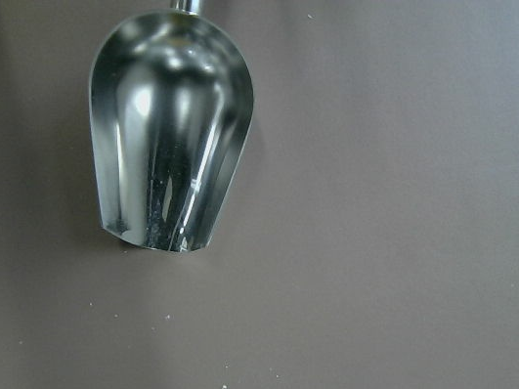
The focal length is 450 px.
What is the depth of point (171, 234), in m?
0.297
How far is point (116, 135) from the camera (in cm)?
27.5
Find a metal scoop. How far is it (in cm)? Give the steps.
Position in the image: (171, 87)
Edge pixels: (91, 125), (248, 125)
Size in the image = 248 - 91 = 157 px
Real size ~ 9.4 cm
Depth = focal length * real size / size in the image = 450 * 9.4 / 157 = 26.9 cm
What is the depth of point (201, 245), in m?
0.292
